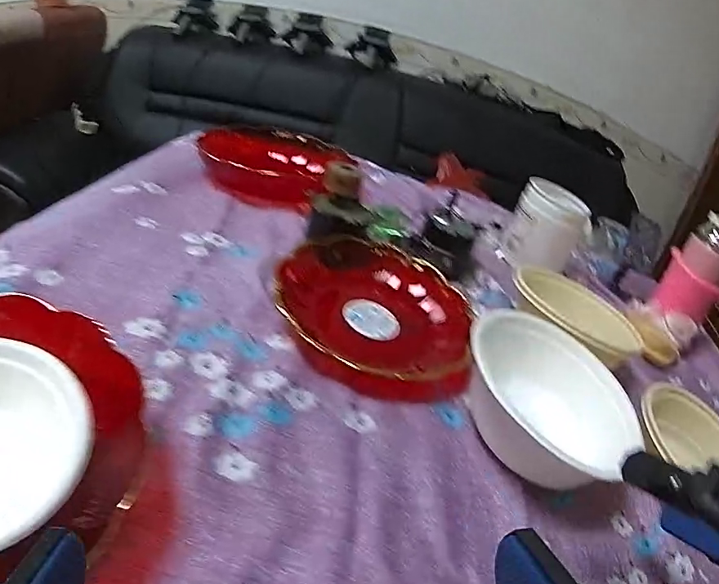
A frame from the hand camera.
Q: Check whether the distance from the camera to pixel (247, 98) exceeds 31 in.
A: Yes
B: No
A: A: Yes
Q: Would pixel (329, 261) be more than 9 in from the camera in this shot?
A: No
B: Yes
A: B: Yes
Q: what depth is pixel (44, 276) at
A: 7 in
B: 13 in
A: B: 13 in
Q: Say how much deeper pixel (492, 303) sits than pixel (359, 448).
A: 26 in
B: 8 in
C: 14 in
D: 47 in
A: B: 8 in
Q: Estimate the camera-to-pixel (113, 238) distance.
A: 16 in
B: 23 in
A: A: 16 in
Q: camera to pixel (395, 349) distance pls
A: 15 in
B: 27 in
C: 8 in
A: A: 15 in
